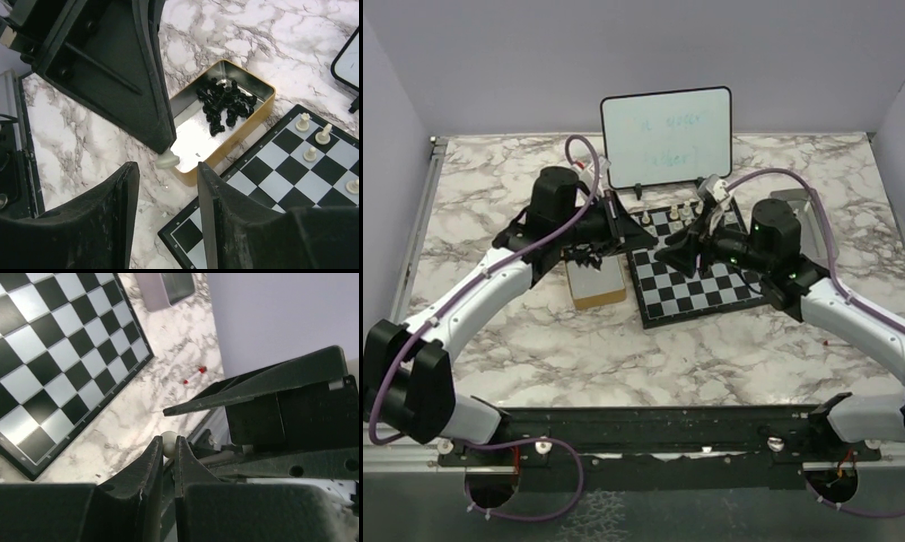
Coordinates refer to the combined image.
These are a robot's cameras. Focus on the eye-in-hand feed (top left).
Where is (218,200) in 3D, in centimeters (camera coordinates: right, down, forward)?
(1.4, 2.3, 8.5)

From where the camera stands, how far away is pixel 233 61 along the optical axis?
1.546ft

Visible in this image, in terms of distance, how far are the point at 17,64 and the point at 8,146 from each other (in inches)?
10.50

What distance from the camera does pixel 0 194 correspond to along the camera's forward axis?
42.5 cm

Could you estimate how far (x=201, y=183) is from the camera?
113 mm

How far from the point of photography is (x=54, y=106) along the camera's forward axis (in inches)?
20.57

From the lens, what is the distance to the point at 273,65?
0.445 meters

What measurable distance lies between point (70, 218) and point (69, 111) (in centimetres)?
48.7

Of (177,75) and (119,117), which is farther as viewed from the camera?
(177,75)

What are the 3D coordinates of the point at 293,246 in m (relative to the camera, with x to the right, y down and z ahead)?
(0.015, 0.015, 0.032)

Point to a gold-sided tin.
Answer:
(259,107)

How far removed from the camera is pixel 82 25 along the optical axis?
0.129 metres

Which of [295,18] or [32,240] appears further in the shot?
[295,18]

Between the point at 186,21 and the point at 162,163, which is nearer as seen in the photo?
the point at 162,163

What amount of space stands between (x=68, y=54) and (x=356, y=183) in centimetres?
32.2

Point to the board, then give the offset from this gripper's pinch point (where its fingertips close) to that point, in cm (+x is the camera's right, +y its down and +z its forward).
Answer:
(275, 174), offset (13.6, 3.4, 18.0)

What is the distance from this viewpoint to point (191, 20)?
0.566 meters

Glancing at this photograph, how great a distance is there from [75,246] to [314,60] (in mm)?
485

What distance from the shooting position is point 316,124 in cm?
35.2
